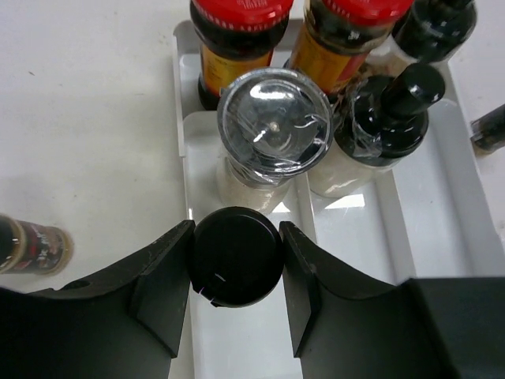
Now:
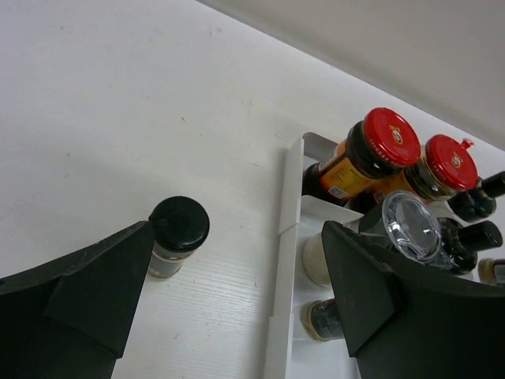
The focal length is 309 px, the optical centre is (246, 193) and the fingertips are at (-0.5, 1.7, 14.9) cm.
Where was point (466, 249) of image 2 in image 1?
[396, 118]
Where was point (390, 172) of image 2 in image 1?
[267, 41]
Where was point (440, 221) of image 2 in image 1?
[358, 87]
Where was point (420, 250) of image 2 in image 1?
[287, 157]
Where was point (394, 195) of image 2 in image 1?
[241, 83]
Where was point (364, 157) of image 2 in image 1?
[214, 39]
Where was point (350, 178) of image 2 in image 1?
[224, 70]
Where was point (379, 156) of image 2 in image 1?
[226, 29]
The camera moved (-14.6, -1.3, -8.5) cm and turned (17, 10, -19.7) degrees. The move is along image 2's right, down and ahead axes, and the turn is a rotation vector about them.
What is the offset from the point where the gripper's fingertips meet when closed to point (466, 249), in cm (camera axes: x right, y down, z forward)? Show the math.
Match in image 1: (396, 118)
Lens distortion: small
Without the rotation = (396, 118) rotated by (-17, -10, 19.7) degrees = (334, 253)
Shift in x = 334 − 466 = -132 px
Pixels from centre = 334 − 246 = 88 px
Depth = (focal length × move right − pixels from centre × move ahead) / shift = (309 × (-14.6) − 88 × (-8.5)) / (-132) = (-4511.4 − (-748)) / (-132) = -3763.4 / (-132) = 28.5 cm
Right of the camera ≈ 20.6 cm
Down from the camera ≈ 5.3 cm
Offset = (right, down, depth) − fingertips = (20.6, 5.3, 28.5) − (-0.5, 1.7, 14.9) = (21.1, 3.6, 13.6) cm
If I closed now, would that point be between the fingertips? no
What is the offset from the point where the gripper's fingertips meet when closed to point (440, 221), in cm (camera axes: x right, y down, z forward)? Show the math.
Match in image 1: (358, 87)
Lens distortion: small
Without the rotation = (358, 87) rotated by (-17, -10, 19.7) degrees = (309, 215)
Shift in x = 309 − 440 = -131 px
Pixels from centre = 309 − 246 = 63 px
Depth = (focal length × move right − pixels from centre × move ahead) / shift = (309 × (-14.6) − 63 × (-8.5)) / (-131) = (-4511.4 − (-535.5)) / (-131) = -3975.9 / (-131) = 30.4 cm
Right of the camera ≈ 19.4 cm
Down from the camera ≈ 2.7 cm
Offset = (right, down, depth) − fingertips = (19.4, 2.7, 30.4) − (-0.5, 1.7, 14.9) = (19.9, 1.0, 15.5) cm
If I closed now, would that point be between the fingertips? no
